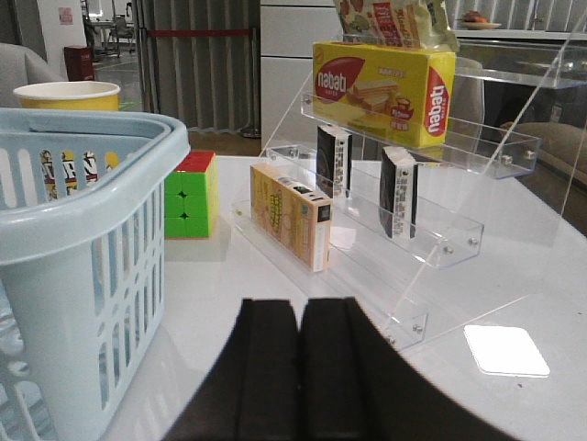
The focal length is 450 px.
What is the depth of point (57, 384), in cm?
25.6
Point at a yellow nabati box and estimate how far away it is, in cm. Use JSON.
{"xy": [381, 87], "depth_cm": 48.2}
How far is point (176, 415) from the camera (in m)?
0.33
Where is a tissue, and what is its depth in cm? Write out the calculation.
Location: (399, 193)
Edges: (396, 236), (400, 147)
Size in the image = sqrt((400 - 396)**2 + (236 - 147)**2) = 89 px
True size ~ 8.4 cm
Distance from the camera = focal length * true size / size in the image = 450 * 8.4 / 89 = 42.5 cm
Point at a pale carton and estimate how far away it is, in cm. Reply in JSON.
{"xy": [292, 216], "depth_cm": 51.6}
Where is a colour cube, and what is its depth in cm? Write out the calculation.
Location: (191, 195)
Edges: (192, 152), (192, 238)
Size in the image = 238 - 152 = 86 px
True size ~ 11.6 cm
Distance from the camera = focal length * true size / size in the image = 450 * 11.6 / 86 = 60.7 cm
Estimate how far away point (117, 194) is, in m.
0.23
